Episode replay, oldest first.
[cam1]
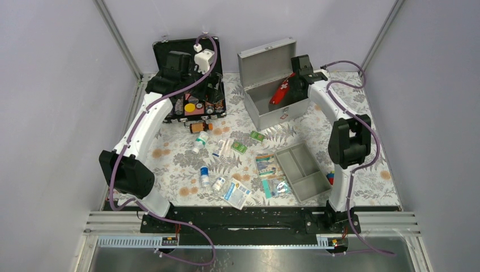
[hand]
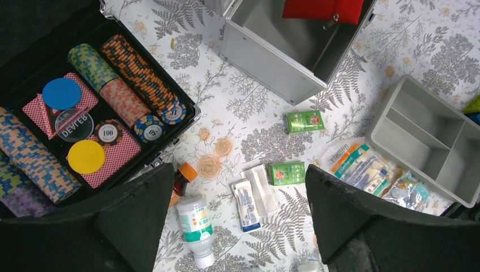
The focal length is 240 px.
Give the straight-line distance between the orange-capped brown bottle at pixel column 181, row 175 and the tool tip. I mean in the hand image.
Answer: 23.5 cm.
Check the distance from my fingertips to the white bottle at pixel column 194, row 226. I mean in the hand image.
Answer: 23.8 cm.
